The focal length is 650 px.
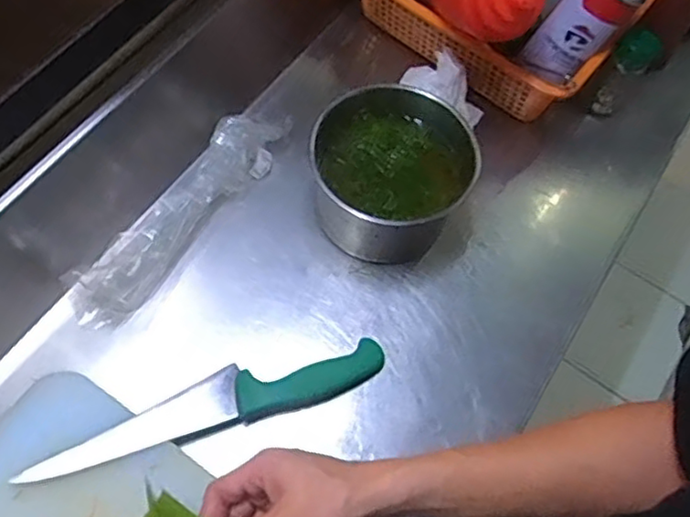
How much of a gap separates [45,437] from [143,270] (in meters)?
0.17

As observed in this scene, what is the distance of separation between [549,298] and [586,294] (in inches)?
1.55

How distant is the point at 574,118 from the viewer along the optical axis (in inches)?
29.73

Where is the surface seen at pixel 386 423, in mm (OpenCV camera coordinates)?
(37, 150, 600)

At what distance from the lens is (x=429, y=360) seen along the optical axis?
62.9cm

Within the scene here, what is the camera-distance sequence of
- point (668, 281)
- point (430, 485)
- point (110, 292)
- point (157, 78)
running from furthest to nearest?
point (668, 281) > point (157, 78) > point (110, 292) > point (430, 485)

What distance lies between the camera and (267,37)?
2.827 ft

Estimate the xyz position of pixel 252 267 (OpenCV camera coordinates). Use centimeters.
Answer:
(-9.4, 0.9, 66.0)

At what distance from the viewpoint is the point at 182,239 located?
2.094 feet

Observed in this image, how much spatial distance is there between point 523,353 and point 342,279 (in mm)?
191

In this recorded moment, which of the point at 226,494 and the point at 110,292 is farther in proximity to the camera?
the point at 110,292

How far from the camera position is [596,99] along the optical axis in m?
0.74

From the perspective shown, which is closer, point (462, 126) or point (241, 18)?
point (462, 126)

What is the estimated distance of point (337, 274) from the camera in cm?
65.8

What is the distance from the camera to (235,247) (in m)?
0.67

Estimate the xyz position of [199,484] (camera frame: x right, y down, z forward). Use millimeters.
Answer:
(-122, 189, 549)

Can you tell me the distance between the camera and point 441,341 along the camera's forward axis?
0.64 m

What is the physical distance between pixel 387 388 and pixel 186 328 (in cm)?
19.9

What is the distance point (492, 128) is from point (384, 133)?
0.17 metres

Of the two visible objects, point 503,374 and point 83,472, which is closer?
point 83,472

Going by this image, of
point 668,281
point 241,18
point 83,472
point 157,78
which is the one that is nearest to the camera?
point 83,472

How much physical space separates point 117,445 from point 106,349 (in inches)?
3.89

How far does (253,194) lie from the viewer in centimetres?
69.4
